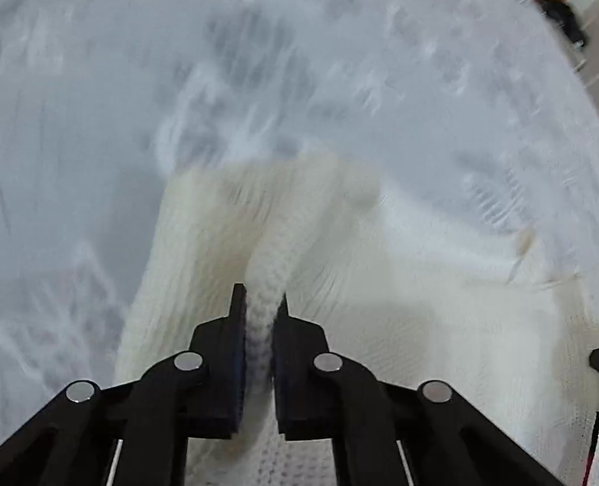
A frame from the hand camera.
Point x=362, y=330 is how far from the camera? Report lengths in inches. About 8 inches.
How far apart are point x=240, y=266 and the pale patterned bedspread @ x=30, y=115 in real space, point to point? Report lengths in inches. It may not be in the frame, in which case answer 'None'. Approximately 6 inches.
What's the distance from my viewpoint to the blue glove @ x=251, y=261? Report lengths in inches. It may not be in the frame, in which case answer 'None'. None
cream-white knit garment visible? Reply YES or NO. YES
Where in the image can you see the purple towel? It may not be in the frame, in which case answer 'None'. None
